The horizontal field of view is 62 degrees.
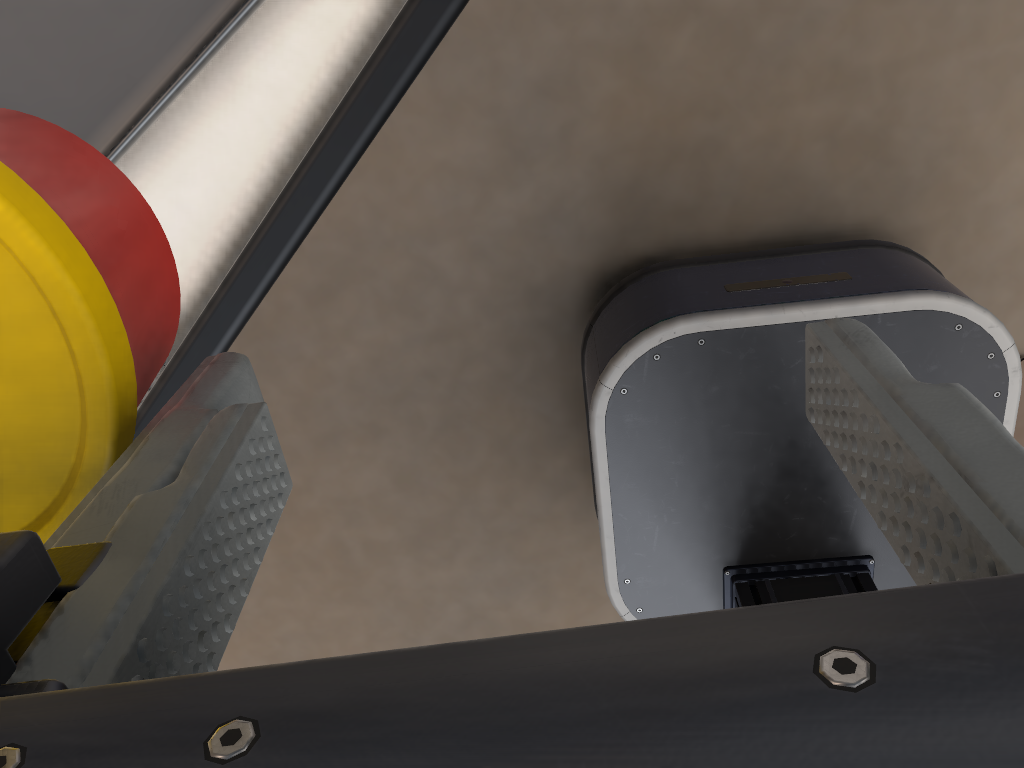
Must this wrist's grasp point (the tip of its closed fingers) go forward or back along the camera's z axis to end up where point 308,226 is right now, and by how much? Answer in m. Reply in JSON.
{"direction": "forward", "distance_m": 0.161}

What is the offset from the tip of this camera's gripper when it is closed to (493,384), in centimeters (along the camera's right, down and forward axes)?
(-3.2, -0.4, 106.1)

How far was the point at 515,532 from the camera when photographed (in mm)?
1345

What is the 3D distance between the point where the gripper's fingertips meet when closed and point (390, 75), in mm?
182

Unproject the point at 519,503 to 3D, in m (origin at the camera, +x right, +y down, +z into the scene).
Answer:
(0.012, 0.186, 1.319)

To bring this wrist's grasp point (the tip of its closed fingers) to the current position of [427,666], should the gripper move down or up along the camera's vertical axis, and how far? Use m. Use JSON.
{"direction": "down", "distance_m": 0.020}

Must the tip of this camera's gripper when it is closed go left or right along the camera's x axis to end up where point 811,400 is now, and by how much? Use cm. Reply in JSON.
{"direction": "right", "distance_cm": 5.0}

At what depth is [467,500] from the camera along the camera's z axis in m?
1.319

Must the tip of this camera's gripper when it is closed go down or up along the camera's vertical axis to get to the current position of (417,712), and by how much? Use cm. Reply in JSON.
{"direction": "down", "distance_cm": 2.3}

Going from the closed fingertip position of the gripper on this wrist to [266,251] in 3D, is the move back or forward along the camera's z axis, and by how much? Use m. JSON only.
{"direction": "forward", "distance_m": 0.164}

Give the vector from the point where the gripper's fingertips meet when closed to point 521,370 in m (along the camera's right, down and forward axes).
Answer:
(0.009, -0.024, 1.050)

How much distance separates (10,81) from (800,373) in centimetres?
80.0

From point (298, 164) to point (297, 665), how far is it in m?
0.287

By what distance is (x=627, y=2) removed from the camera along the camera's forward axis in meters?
0.991

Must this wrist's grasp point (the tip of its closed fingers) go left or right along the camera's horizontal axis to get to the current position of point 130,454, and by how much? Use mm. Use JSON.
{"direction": "left", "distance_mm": 74}

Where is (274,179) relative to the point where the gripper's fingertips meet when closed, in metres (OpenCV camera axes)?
(-0.098, -0.085, 0.169)

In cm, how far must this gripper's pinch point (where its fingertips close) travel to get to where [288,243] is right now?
19.6

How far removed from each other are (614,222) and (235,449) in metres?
1.007

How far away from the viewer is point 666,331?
91.0cm

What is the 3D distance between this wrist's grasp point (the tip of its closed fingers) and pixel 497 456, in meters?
1.122
